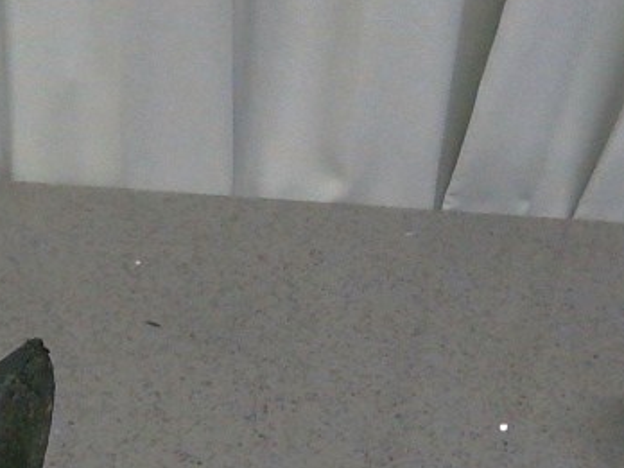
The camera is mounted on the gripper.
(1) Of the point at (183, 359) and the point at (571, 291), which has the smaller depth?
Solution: point at (183, 359)
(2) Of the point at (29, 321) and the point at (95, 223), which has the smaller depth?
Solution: point at (29, 321)
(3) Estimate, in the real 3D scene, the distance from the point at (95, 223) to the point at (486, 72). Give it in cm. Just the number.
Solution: 35.0
